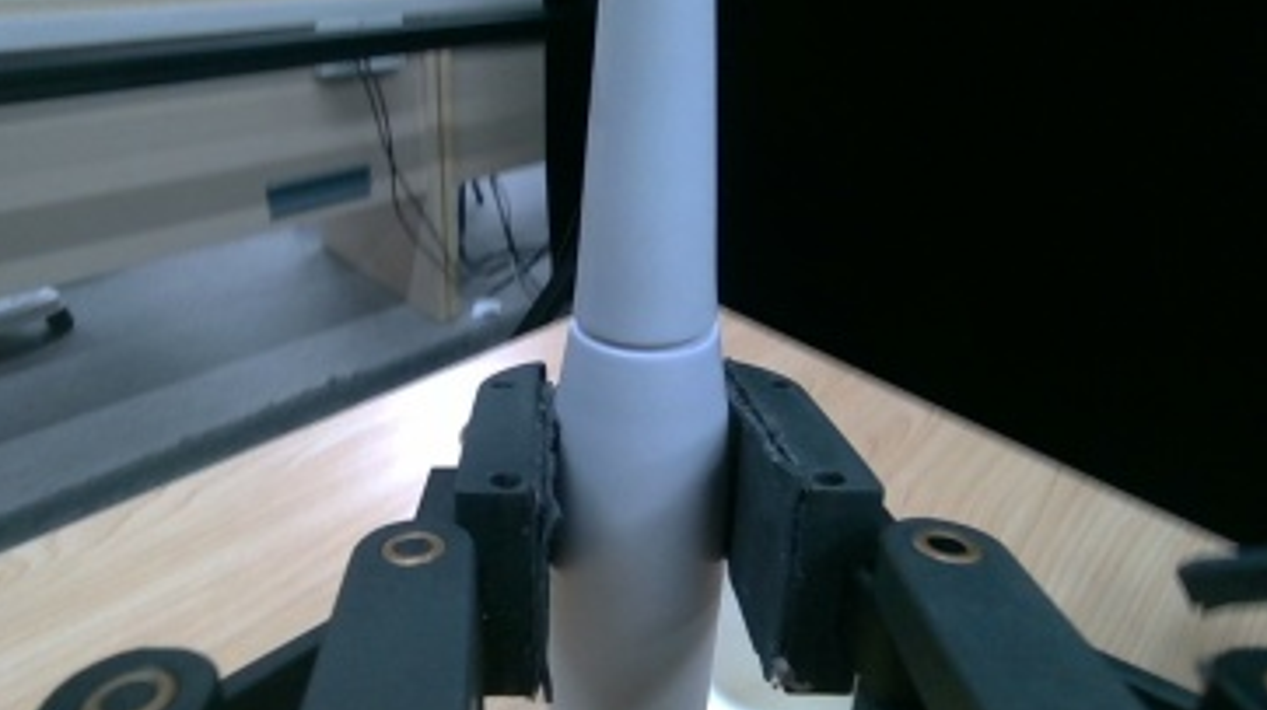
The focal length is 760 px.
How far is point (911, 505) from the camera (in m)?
0.440
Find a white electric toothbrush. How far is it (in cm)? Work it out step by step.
Location: (642, 403)
Edges: (561, 382), (722, 387)
Apparent size = √((722 − 561)² + (387 − 382)²) = 161 px
Physical size ≈ 1.9 cm
Distance = focal length × physical size ÷ apparent size = 760 × 1.9 ÷ 161 = 9.0 cm
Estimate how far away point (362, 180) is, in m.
1.531
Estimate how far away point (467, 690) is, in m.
0.055
